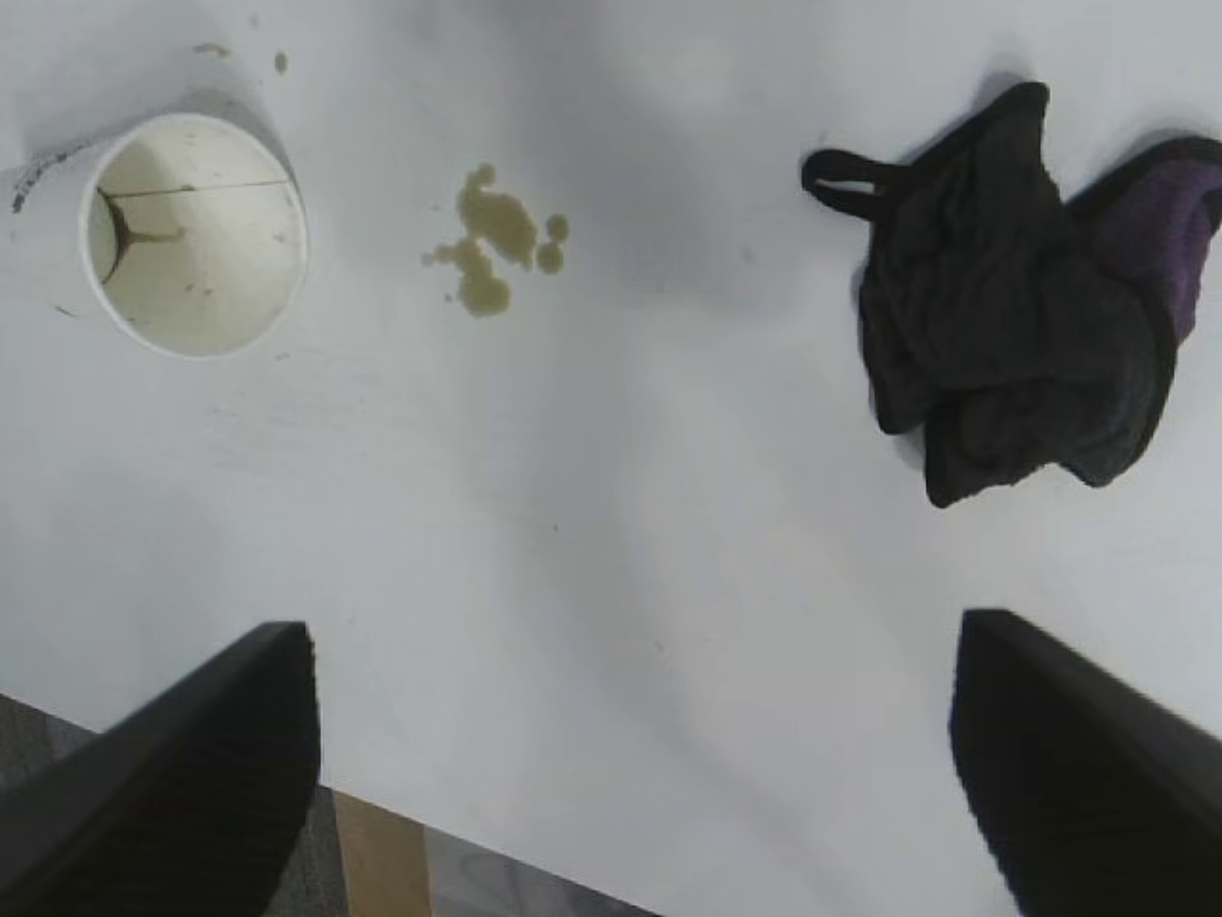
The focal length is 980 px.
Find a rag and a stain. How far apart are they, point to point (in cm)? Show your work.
Rag: pixel (1020, 335), depth ≈ 24.3 cm
Stain: pixel (491, 239), depth ≈ 34.6 cm
Gap across the image ≈ 15.1 cm
Depth gap = 34.6 - 24.3 = 10.3 cm
Straight-line distance = √(gap across the image² + depth gap²) = √(15.1² + 10.3²) = 18.3 cm
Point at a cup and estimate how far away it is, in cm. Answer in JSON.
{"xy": [193, 232], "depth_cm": 35.4}
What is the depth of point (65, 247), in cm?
29.6
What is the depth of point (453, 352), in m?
0.365
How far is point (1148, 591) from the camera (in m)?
0.285
